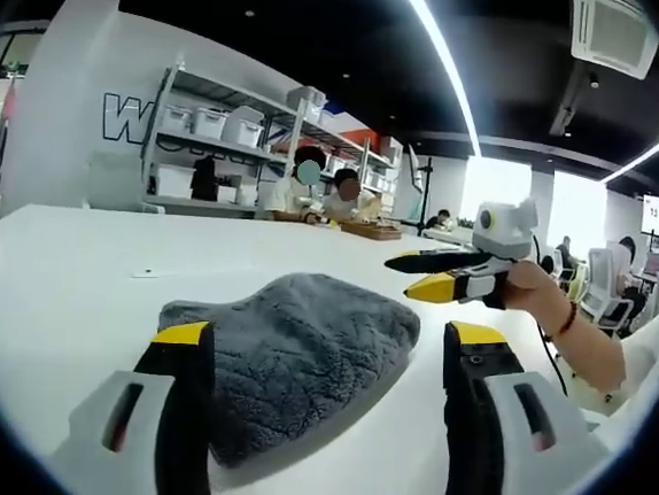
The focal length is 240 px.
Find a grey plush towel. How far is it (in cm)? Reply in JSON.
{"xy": [303, 346], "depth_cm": 16.5}
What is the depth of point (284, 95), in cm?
311.0
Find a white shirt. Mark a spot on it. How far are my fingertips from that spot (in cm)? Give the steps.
Where the fingertips would meet: at (321, 311), depth: about 12.4 cm
White shirt: at (291, 195), depth: about 171.6 cm
Ahead = object depth - fingertip depth = 171.6 - 12.4 = 159.2 cm
Right of the fingertips: about -25.0 cm
Down from the fingertips: about -20.7 cm
Straight-line distance = sqrt(ahead^2 + right^2 + down^2) = sqrt(159.2^2 + (-25.0)^2 + (-20.7)^2) = 162.5 cm
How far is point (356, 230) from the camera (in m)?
1.333
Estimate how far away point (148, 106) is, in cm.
178.4
